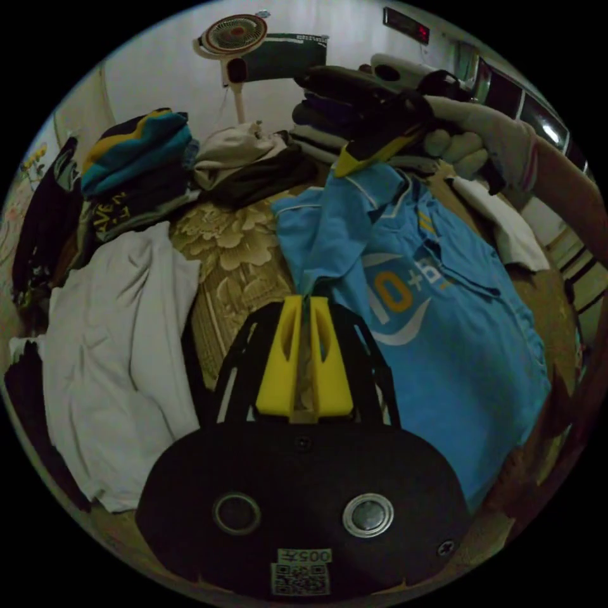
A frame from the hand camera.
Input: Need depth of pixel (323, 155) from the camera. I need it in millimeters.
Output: Approximately 376 millimeters
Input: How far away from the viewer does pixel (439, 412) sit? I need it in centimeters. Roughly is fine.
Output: Approximately 18 centimeters
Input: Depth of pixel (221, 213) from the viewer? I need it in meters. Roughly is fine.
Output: Approximately 0.31 meters
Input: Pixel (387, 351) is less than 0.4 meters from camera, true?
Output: Yes
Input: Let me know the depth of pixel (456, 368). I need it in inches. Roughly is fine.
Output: Approximately 8 inches
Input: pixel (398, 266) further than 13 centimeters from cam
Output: Yes
